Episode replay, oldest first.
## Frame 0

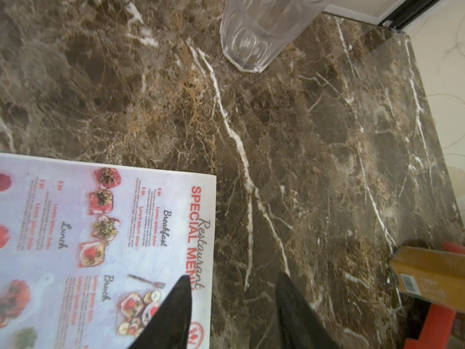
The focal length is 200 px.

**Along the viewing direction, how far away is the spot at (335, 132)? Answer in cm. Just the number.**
25.8

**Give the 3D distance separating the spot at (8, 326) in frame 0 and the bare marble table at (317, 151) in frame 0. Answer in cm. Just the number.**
29.7

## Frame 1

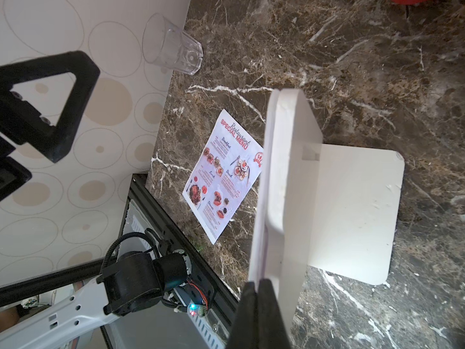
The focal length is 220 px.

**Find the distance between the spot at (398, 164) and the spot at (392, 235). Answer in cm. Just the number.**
7.4

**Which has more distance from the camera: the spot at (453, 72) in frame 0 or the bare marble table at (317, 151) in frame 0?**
spot at (453, 72) in frame 0

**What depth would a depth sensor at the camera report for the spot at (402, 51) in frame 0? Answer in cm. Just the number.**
35.5

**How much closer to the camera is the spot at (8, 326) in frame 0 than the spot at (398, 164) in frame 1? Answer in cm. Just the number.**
9.3

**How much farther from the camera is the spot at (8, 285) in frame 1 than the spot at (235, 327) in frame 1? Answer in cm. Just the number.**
53.4

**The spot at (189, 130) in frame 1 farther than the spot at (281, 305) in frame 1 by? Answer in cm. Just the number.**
33.9

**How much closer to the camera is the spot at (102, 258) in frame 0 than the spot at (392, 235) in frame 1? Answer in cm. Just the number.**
7.6

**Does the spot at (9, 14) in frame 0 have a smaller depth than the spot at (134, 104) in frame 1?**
Yep

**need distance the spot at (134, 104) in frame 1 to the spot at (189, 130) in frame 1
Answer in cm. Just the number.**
20.0

